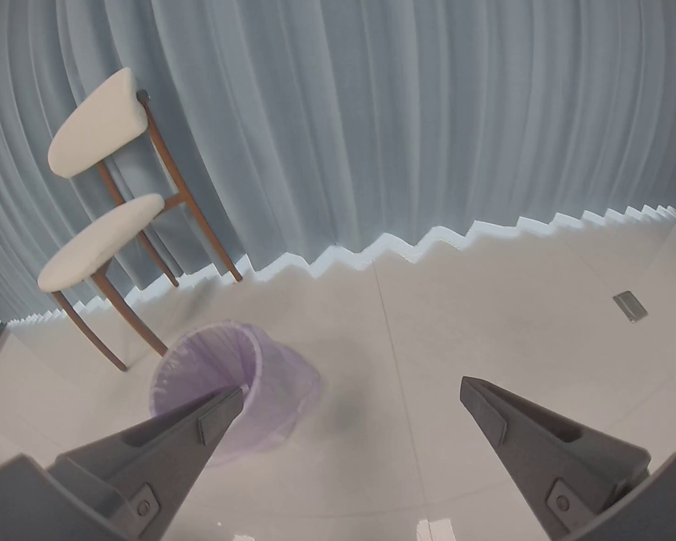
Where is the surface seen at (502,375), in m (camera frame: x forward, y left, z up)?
(0.439, -0.368, -0.238)

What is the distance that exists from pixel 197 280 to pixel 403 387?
910mm

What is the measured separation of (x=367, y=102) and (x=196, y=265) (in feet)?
2.87

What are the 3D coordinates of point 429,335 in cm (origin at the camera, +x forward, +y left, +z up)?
(56.7, -22.9, -16.6)

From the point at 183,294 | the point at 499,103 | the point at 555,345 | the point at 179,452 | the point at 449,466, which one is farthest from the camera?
the point at 183,294

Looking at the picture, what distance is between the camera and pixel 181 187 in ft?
2.06

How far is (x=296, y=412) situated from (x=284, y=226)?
0.59 m

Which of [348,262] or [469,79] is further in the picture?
[348,262]

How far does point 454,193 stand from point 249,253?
2.409ft

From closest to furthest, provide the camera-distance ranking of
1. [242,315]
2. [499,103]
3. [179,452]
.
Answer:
[179,452] < [499,103] < [242,315]

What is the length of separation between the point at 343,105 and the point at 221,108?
0.34 metres

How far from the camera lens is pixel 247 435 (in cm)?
32.7

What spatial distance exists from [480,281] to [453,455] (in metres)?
0.48

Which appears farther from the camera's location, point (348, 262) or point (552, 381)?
point (348, 262)

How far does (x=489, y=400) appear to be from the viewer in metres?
0.07

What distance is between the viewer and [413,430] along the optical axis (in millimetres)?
420

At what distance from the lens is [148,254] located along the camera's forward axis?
0.87 m

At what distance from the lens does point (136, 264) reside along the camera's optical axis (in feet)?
2.82

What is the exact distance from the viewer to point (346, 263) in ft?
2.77

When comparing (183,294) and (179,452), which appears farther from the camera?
(183,294)

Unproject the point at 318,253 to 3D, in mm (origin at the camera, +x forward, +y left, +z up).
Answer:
(856, 69, 60)

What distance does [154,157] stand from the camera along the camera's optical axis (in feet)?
2.18

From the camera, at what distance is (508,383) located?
0.42 metres
